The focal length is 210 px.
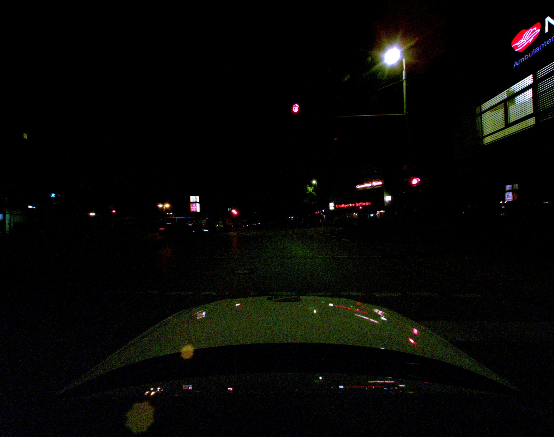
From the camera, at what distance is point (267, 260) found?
765 cm

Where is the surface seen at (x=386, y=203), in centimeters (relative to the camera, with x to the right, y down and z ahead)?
(1688, -219, 3298)

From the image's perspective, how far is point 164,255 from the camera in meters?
9.19

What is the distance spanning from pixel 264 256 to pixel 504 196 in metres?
16.3

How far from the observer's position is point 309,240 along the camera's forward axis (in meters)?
14.8

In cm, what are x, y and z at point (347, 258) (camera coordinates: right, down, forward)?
(250, 154, 779)

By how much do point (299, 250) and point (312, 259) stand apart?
83.8 inches

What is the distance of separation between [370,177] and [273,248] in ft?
98.1

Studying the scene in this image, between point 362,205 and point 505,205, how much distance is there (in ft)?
56.8

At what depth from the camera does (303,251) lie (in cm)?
942

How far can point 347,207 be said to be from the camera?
38.1 metres

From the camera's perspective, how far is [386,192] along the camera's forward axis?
3304 centimetres

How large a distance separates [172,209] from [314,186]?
2496 cm

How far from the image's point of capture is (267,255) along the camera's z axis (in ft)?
28.5

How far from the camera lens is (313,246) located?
11.6 m

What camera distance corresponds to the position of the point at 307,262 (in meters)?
7.18

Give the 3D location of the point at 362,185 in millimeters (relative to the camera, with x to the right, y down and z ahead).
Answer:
(14043, -5392, 35574)
